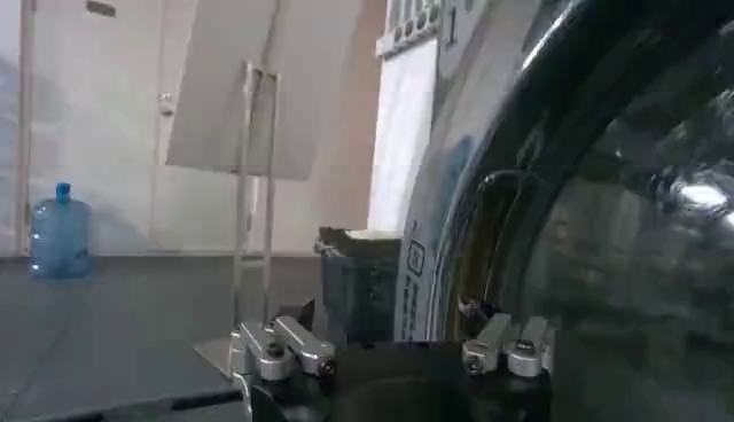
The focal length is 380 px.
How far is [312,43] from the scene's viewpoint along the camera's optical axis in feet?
5.135

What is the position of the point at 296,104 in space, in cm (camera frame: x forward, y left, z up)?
(160.8, 31.8, 48.0)

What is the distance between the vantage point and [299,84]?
1589mm

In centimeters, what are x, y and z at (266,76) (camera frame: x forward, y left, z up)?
(147.9, 41.0, 55.5)

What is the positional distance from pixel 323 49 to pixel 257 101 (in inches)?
14.98

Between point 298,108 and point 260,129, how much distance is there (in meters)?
0.199

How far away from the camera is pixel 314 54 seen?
1.592m

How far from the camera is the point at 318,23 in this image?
5.091 ft

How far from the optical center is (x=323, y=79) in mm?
1665

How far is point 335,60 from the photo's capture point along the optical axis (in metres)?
1.669

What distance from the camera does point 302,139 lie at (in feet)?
5.526

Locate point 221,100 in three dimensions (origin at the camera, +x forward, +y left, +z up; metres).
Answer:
(1.388, 0.549, 0.433)

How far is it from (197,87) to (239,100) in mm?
157

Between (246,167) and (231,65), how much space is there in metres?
0.379

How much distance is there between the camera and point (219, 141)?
4.709ft

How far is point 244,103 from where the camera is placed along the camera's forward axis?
145.1cm
